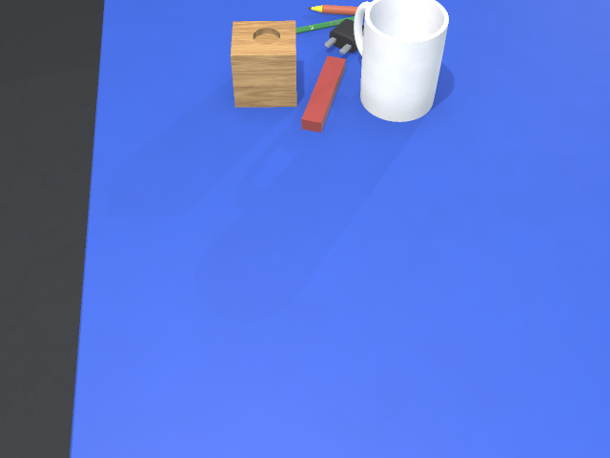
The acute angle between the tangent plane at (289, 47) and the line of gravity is 90°.
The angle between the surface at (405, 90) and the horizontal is 89°.
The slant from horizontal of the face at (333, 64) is 0°.
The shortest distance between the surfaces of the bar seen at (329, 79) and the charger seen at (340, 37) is 1.3 cm.
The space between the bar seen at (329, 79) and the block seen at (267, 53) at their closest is 1.5 cm.
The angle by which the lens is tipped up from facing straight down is 39°.
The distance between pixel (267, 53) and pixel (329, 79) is 9.5 cm.
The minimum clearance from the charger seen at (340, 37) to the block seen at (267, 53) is 5.1 cm.
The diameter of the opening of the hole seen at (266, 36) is 3.0 cm.
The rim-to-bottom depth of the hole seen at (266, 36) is 0.8 cm.
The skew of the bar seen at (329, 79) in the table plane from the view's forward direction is 15°.
